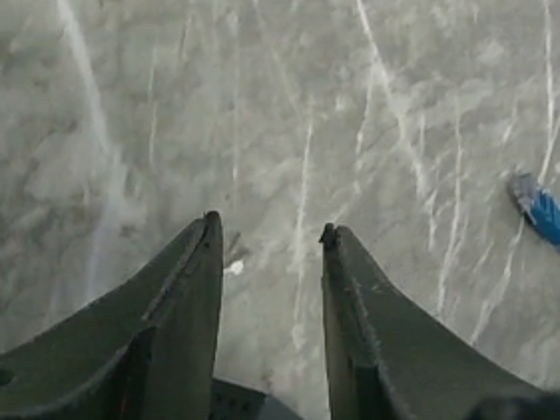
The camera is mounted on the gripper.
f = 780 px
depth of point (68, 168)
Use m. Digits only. 0.186
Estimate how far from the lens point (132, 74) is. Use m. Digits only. 0.197
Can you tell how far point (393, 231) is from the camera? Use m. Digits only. 0.274
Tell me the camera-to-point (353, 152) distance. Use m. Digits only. 0.258
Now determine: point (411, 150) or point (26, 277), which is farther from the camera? point (411, 150)
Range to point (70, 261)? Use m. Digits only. 0.187
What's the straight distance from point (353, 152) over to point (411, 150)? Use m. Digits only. 0.032
